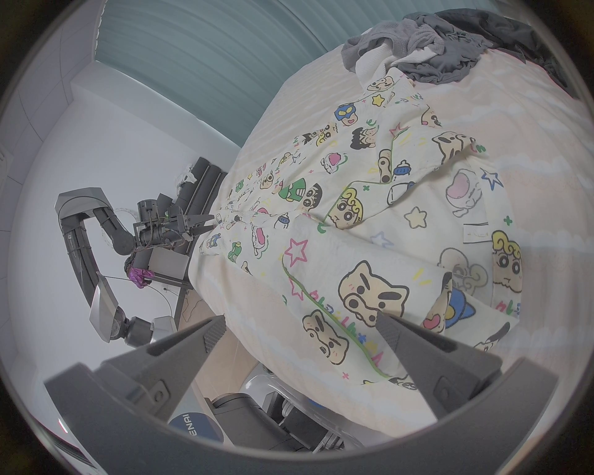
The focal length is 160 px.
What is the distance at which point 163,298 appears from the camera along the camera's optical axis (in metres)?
1.70

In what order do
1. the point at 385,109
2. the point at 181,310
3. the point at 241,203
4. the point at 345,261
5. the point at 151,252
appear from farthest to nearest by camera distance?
the point at 181,310, the point at 151,252, the point at 241,203, the point at 385,109, the point at 345,261

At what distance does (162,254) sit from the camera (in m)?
1.62

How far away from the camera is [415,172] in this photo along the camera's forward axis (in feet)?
0.40

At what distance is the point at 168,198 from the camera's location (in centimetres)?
150.7

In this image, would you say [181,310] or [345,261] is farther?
[181,310]

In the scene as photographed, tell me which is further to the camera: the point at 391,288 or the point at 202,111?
the point at 202,111

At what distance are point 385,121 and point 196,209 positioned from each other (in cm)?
203.2

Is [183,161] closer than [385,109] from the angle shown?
No

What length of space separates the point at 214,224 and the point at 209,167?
6.067 feet

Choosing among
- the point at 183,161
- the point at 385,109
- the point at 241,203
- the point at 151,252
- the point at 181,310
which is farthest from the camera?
the point at 181,310

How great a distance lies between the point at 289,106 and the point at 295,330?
711 mm

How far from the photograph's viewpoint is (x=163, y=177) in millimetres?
1529

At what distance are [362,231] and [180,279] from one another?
7.810 ft

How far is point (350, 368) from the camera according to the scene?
0.10 metres

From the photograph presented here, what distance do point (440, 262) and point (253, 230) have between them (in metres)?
0.25

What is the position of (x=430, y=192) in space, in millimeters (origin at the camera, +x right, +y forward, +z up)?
(124, 119, 42)

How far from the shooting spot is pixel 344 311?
0.11 metres

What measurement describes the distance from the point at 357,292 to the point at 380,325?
0.097ft

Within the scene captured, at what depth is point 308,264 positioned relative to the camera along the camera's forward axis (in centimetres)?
13.9

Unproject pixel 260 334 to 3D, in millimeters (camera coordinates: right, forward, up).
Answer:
(-50, 201, -135)

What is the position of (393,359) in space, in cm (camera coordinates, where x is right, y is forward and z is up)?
(7.0, 8.7, -8.7)

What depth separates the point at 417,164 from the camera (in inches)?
4.79
